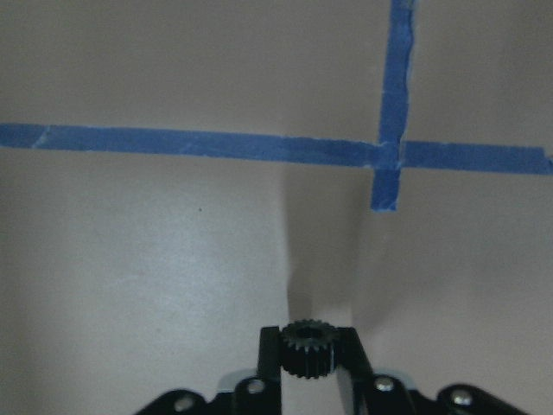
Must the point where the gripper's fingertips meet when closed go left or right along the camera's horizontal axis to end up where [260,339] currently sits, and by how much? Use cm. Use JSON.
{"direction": "left", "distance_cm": 1.8}

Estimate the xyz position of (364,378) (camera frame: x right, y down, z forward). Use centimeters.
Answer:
(2.5, 5.0, 11.8)

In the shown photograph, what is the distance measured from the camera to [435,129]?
0.482 ft

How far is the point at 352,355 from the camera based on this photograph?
133mm

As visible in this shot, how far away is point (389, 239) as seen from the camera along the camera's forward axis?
0.519 feet

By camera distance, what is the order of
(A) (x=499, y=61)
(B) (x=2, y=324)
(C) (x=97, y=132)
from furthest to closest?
(B) (x=2, y=324) > (C) (x=97, y=132) > (A) (x=499, y=61)

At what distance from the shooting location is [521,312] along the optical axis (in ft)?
0.522

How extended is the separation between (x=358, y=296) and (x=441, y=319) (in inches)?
1.38

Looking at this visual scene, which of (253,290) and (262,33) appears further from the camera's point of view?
(253,290)

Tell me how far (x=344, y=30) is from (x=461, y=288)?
108 millimetres

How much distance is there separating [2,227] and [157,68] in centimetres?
10.0

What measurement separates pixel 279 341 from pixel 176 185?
73mm

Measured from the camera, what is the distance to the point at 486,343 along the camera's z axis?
0.537 ft

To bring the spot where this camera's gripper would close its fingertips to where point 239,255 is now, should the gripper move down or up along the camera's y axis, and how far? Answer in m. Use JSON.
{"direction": "up", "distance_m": 0.038}

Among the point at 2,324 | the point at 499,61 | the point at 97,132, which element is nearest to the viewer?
the point at 499,61

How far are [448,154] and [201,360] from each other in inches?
5.30

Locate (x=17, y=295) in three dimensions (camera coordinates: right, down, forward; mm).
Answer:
(-119, 40, 183)

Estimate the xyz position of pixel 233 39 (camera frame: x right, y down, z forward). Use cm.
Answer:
(-1.6, -6.2, 14.7)

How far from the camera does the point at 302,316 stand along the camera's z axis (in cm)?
17.0

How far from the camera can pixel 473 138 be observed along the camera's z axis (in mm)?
146

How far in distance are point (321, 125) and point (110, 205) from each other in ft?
0.305

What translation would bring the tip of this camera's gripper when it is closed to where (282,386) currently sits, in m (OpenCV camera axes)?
(-0.010, 0.022, 0.018)

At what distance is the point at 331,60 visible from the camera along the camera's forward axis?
14.5 cm

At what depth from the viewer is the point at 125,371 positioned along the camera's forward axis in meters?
0.186

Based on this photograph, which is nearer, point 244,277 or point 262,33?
point 262,33

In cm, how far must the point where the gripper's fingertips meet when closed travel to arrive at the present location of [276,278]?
3.1

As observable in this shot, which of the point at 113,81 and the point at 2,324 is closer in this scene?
the point at 113,81
